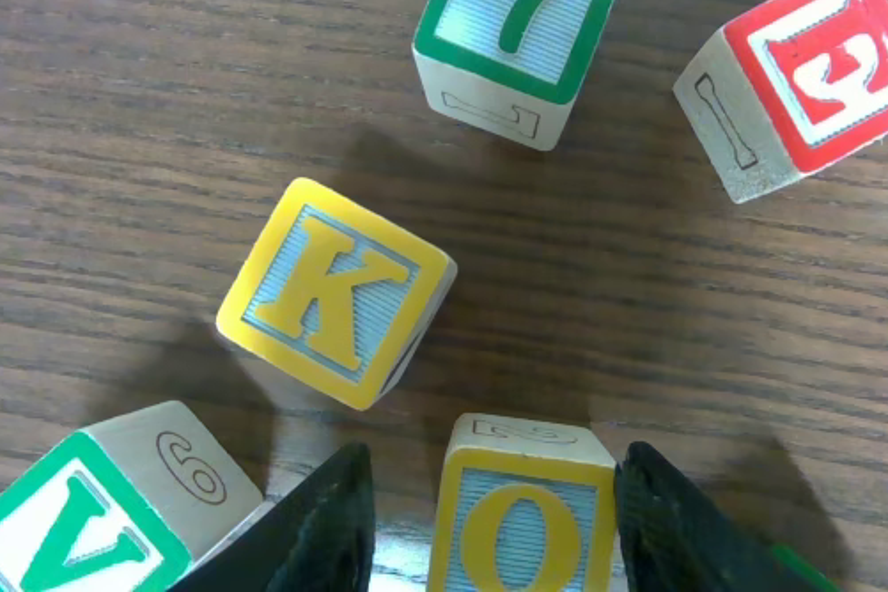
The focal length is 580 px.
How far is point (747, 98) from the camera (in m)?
0.102
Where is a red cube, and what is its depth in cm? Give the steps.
Position in the image: (814, 77)
Opposite edges: (758, 5), (842, 157)
Span in the image = sqrt((842 - 758)^2 + (157 - 5)^2) = 174 px
True span ≈ 3.0 cm
Depth = focal length * true span / span in the image = 580 * 3.0 / 174 = 10.0 cm
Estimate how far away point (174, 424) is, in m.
0.116
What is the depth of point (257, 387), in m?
0.126
